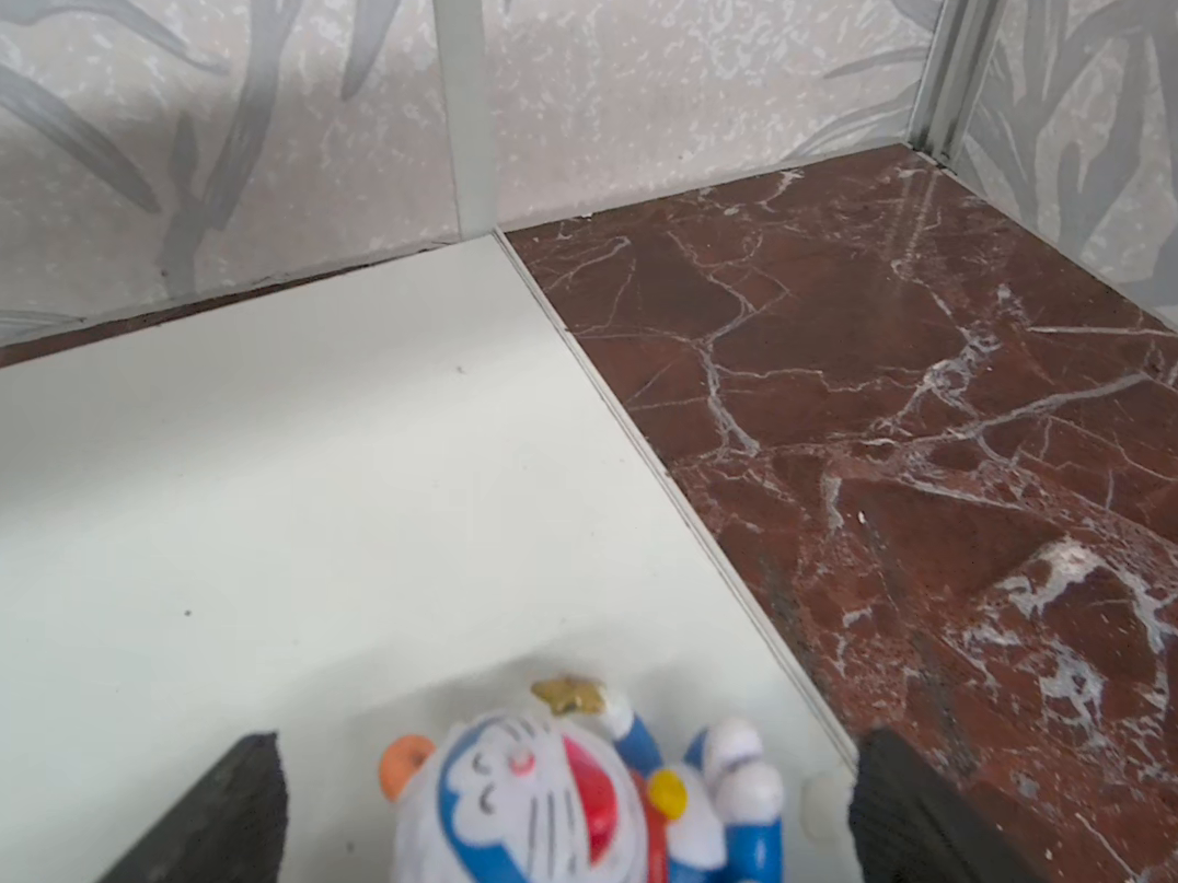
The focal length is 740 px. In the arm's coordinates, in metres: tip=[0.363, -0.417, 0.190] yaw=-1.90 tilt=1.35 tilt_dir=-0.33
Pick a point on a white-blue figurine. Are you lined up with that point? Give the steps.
White-blue figurine: at (545, 837)
Going straight down, the gripper lands at: (561, 781)
Gap right in the image ≈ -0.002 m
Gap up in the image ≈ -0.010 m
Image right, in the arm's axes = (cos(yaw), sin(yaw)) = (cos(-1.90), sin(-1.90)) = (-0.323, -0.946)
Image up, in the arm's axes = (-sin(yaw), cos(yaw)) = (0.946, -0.323)
Move = gap right × image right + gap up × image up = -0.002 × (-0.323, -0.946) + (-0.010) × (0.946, -0.323) = (-0.009, 0.005) m
Target = tip + move = (0.363, -0.417) + (-0.009, 0.005) = (0.354, -0.412) m
Length of the move = √((-0.009)² + 0.005²) = 0.010 m
Lined up (within 0.02 m)? 0.010 < 0.02, so yes
